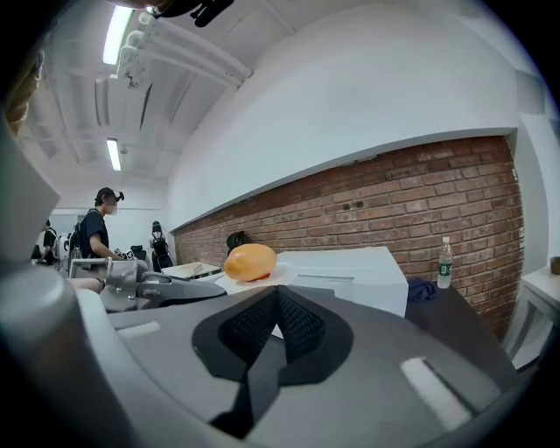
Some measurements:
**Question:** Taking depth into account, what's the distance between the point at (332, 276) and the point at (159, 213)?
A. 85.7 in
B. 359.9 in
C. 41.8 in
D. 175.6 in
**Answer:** D

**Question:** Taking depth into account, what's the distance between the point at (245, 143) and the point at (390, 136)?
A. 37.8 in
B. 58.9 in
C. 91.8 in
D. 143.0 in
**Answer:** A

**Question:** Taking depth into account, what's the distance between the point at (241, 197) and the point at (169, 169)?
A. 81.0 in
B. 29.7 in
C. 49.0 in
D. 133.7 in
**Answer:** D

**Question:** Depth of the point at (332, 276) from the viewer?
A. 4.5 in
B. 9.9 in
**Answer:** B

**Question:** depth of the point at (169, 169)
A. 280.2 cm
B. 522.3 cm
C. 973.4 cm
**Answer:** A

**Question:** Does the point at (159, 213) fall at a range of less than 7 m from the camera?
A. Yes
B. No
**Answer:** A

